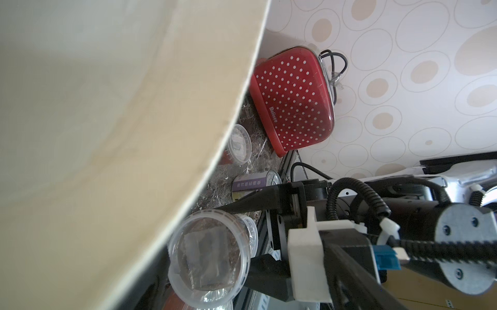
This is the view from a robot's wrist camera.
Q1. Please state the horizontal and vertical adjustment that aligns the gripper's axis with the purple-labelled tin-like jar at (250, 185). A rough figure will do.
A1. Right: 1 centimeter / down: 12 centimeters

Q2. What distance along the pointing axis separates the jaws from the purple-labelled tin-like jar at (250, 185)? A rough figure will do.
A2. Approx. 22 centimeters

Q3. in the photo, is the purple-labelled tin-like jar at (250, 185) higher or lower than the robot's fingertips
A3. Higher

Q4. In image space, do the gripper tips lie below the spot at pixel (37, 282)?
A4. No

